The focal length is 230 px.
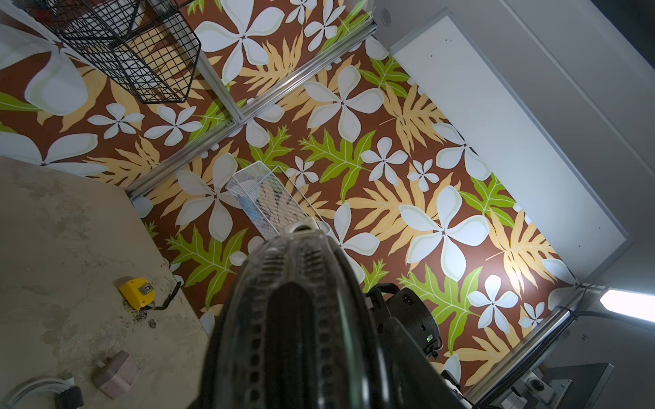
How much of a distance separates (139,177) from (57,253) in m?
0.357

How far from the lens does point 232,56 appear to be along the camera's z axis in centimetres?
57.1

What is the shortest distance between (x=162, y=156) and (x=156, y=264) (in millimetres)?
305

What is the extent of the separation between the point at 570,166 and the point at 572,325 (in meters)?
0.478

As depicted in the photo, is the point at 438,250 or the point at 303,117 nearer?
the point at 438,250

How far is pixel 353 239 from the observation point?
695 mm

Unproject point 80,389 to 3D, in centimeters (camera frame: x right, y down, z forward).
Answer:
(-34.0, 24.3, 31.7)

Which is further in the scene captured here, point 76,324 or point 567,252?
point 567,252

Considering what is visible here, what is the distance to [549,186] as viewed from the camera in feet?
2.471

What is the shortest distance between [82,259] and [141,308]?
0.440 ft

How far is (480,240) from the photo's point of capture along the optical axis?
695 millimetres

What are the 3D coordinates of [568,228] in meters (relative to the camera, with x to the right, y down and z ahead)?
(0.784, 0.081, 0.737)

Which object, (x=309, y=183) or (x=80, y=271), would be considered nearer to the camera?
(x=80, y=271)

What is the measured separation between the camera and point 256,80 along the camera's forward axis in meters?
0.690

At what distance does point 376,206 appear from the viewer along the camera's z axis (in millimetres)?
713

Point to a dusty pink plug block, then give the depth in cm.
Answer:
[117,374], 34.1 cm

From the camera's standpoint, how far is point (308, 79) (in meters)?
0.795

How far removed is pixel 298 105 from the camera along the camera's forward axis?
77.8 cm
